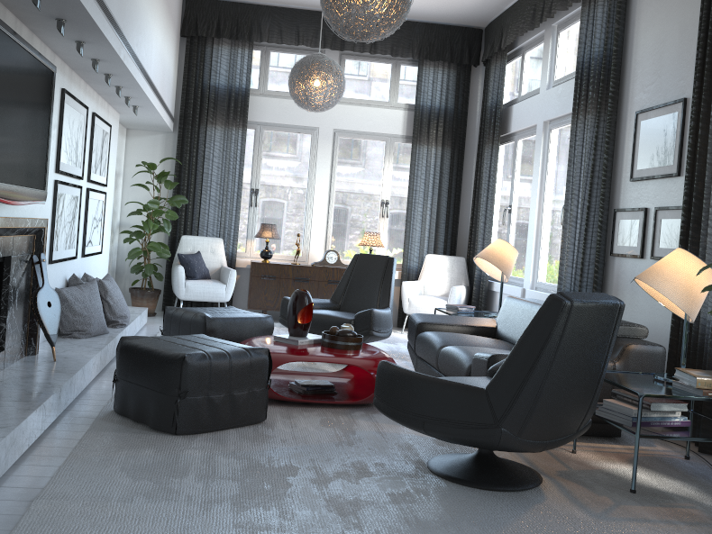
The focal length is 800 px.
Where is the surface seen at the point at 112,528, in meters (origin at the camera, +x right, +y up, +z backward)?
(-0.75, -0.81, -2.46)

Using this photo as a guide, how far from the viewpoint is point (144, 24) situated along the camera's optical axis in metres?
5.47

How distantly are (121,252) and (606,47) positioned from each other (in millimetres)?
5177

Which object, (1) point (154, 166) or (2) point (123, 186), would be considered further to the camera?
(2) point (123, 186)

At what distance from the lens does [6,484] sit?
9.04 ft

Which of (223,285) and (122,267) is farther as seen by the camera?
(122,267)

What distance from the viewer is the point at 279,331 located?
7438mm

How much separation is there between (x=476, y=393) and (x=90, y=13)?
95.8 inches

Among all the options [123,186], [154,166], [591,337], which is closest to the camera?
[591,337]

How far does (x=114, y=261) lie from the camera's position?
817 cm

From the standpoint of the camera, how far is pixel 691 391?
137 inches

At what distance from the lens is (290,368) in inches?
218

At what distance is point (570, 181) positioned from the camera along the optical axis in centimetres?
614

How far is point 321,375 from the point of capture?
17.0 feet

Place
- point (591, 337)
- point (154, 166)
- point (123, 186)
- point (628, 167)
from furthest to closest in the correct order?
1. point (123, 186)
2. point (154, 166)
3. point (628, 167)
4. point (591, 337)

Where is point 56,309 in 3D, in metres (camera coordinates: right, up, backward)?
(-1.65, -0.23, -4.35)

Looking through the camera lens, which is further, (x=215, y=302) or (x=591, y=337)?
(x=215, y=302)

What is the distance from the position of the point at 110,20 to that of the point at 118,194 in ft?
13.7

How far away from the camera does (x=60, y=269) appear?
5.22 metres

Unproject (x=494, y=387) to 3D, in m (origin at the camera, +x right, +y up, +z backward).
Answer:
(0.51, -0.45, -3.02)

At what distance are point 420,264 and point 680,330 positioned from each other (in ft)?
14.1

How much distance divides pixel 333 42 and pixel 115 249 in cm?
315

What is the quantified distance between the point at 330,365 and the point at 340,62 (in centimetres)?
398
